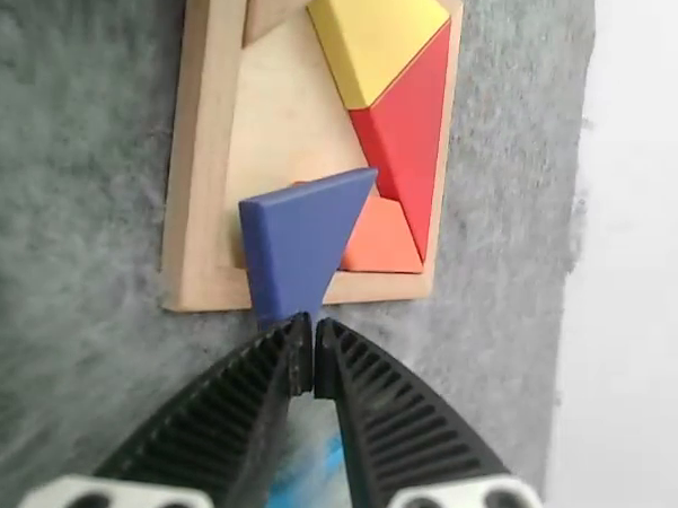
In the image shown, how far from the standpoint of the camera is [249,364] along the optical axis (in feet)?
0.34

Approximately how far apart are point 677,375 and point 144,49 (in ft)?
1.37

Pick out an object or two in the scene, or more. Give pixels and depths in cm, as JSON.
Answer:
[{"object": "square wooden tray", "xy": [193, 182], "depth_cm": 11.3}, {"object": "dark blue triangle", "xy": [301, 241], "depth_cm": 13.2}]

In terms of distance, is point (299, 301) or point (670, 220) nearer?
point (299, 301)

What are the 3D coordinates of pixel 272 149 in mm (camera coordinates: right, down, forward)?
(-18, -29, 139)

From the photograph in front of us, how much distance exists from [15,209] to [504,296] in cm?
27.5

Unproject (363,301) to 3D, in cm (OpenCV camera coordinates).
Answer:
(0.9, 1.7, 18.3)

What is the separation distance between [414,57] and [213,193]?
98mm

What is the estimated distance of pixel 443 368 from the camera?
0.826 ft

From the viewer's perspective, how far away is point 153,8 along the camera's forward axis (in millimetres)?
110

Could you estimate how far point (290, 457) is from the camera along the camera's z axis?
5.99 inches

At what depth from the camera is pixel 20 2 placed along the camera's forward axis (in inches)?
3.51

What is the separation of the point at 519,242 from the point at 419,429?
0.852 feet

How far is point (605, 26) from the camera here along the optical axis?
1.349 feet

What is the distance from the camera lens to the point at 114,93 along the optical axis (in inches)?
4.13

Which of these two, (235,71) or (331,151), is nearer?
(235,71)

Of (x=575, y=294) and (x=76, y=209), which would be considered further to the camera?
(x=575, y=294)

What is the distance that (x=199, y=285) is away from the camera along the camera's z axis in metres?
0.12
